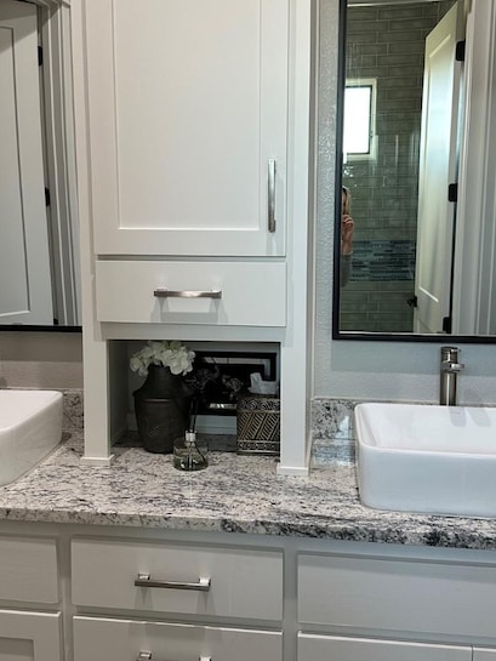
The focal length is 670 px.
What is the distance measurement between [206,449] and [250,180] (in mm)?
685

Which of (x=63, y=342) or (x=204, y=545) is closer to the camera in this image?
(x=204, y=545)

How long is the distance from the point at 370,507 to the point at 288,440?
26 cm

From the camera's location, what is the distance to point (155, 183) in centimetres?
147

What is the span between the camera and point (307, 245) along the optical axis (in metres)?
1.50

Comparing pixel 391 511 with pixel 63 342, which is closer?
pixel 391 511

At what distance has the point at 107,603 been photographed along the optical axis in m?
1.41

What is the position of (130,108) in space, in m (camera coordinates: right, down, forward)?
(-0.26, -0.49, 1.46)

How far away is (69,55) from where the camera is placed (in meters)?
1.67

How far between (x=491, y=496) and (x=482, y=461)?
0.08m

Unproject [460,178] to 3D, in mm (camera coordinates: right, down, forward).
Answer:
(526, -377, 1655)

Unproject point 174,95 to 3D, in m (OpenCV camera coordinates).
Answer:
(-0.16, -0.51, 1.44)

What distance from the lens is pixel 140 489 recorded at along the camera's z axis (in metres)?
1.47

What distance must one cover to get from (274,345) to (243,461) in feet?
1.04

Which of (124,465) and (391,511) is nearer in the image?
(391,511)

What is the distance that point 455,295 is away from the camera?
5.59ft

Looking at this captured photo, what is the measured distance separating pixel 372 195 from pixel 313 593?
0.95 metres

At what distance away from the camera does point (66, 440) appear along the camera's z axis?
1.80 m

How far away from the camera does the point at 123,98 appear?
4.77 ft

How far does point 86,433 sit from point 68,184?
65 centimetres

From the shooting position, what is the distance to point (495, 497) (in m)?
1.32
